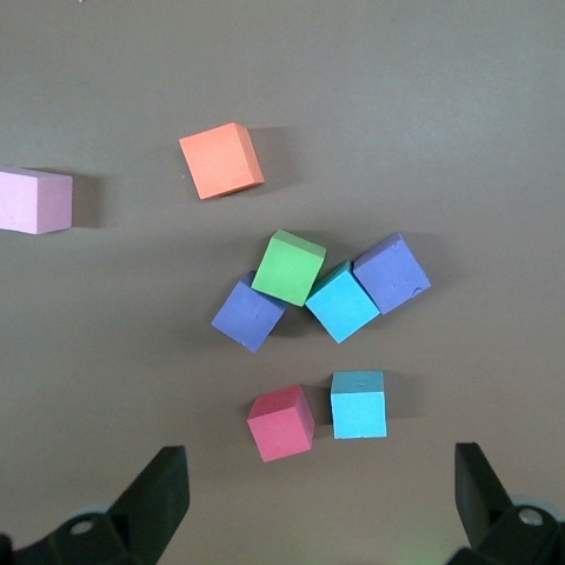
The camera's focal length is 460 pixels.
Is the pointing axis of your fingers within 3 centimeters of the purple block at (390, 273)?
no

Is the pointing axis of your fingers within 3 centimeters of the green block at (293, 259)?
no

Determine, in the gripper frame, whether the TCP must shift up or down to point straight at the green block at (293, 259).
up

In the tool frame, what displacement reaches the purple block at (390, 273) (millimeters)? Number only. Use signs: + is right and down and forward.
[54, -34, 325]

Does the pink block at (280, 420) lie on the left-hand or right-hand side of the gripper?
left

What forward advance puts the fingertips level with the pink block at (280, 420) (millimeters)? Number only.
352

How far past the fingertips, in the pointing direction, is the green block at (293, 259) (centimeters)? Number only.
32.5

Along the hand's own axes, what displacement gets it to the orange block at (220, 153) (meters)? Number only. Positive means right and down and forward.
[-0.117, -0.156, 0.311]

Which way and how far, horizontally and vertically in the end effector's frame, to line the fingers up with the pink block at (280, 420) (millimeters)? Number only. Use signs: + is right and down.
[-69, 140]

